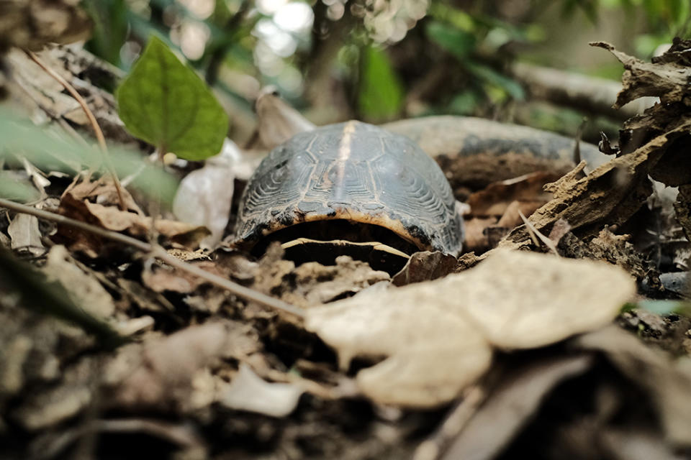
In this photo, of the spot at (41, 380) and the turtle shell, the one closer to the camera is the spot at (41, 380).
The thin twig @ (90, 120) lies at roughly 31.7 centimeters from the camera.
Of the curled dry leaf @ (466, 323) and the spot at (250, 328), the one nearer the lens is the curled dry leaf @ (466, 323).
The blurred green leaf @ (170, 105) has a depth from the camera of 28.6 centimeters.
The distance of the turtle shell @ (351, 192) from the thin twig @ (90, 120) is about 15.3 centimeters.
